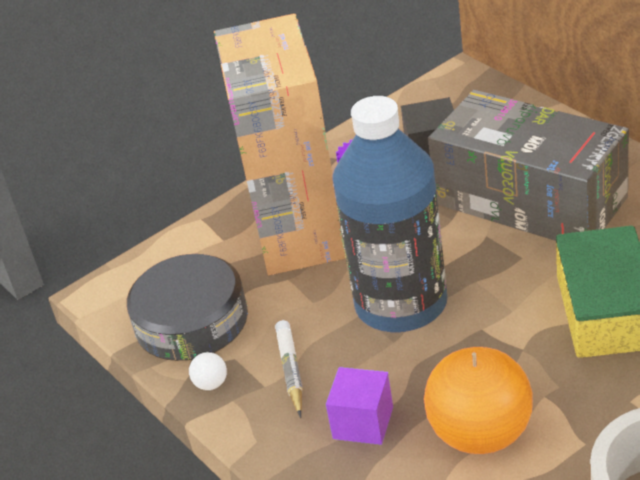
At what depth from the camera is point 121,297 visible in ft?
3.312

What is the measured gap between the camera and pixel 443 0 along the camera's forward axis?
2.718m

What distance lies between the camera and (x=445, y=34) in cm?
261.7

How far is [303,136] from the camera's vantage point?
930mm

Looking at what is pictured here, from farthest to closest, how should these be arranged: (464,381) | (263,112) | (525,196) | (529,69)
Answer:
(529,69), (525,196), (263,112), (464,381)

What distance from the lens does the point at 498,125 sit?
99.8cm

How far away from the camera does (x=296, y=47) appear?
938 mm

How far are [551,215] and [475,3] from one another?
260 millimetres

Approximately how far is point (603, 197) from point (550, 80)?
0.182 m

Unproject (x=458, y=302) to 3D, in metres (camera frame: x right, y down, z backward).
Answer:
(0.100, 0.045, -0.953)

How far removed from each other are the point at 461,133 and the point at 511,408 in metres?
0.264

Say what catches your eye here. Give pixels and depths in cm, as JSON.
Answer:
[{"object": "block", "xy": [360, 405], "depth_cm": 84.4}]

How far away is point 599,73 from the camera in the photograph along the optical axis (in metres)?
1.062

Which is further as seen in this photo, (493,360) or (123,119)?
(123,119)

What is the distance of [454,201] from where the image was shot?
102.6 cm

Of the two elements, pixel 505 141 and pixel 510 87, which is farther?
pixel 510 87

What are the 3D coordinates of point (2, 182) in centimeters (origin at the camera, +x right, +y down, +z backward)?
(-49.4, -9.0, -205.0)

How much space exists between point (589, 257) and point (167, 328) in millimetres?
298
